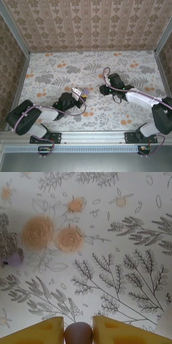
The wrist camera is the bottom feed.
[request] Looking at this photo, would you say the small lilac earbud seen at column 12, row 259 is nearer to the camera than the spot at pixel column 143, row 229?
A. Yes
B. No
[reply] B. No
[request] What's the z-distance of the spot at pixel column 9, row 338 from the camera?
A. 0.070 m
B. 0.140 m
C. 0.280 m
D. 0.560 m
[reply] A. 0.070 m
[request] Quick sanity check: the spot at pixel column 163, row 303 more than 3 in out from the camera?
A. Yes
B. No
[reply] A. Yes
